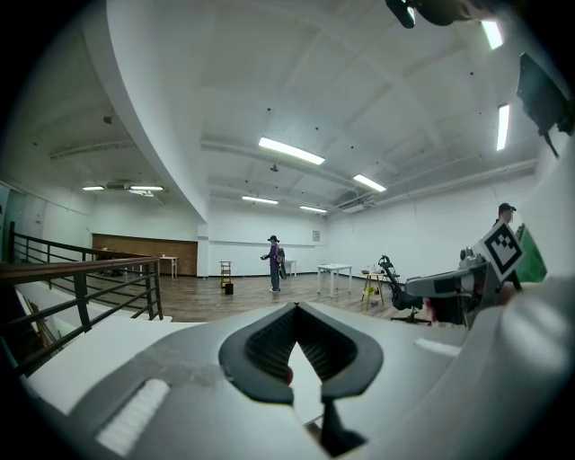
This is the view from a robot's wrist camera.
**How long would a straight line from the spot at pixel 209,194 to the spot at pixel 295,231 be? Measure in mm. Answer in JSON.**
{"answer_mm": 3869}

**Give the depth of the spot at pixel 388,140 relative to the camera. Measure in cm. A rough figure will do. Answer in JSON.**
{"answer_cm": 237}

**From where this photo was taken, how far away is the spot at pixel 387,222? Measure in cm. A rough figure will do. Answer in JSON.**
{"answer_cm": 410}

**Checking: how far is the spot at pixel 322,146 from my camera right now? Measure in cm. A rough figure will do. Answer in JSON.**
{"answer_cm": 283}

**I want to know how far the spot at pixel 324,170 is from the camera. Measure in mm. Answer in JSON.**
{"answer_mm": 3518}

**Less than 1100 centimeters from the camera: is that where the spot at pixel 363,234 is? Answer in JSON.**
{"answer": true}

